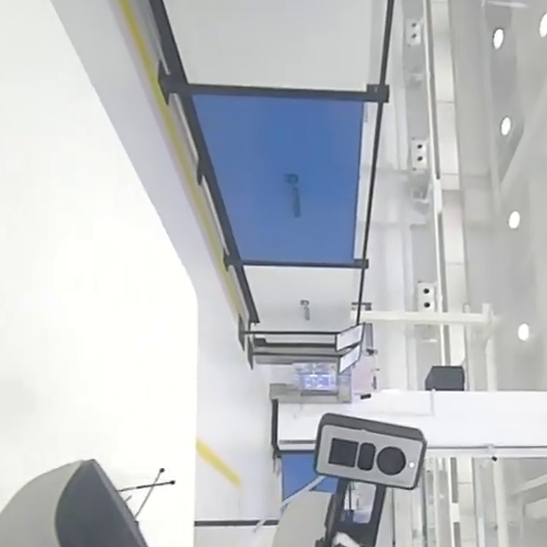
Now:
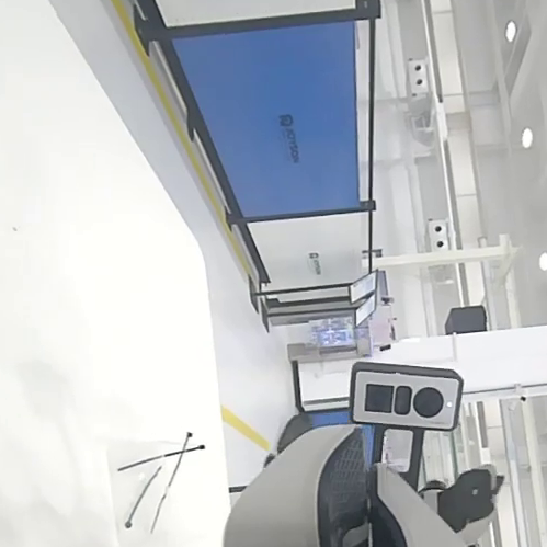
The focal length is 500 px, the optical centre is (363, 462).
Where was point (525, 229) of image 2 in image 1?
[507, 300]
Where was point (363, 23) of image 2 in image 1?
[371, 104]
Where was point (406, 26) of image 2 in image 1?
[411, 109]
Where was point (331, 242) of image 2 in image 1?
[323, 293]
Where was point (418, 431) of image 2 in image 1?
[380, 486]
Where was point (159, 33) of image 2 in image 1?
[180, 87]
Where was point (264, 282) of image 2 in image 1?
[254, 322]
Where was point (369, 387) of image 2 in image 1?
[335, 441]
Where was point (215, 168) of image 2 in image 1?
[218, 213]
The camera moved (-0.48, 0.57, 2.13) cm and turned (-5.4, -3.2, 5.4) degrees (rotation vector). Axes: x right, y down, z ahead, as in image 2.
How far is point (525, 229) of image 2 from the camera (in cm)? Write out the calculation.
Same point in image 1: (507, 300)
Lens distortion: small
Without the rotation = (507, 300) rotated by (5.4, 3.2, -5.4) degrees = (525, 228)
Parallax in y = 228 - 229 = -1 px, too small to triangulate
Depth ≈ 455.3 cm
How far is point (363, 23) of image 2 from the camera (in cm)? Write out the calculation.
Same point in image 1: (371, 104)
Lens distortion: too large to triangulate
Depth ≈ 209.5 cm
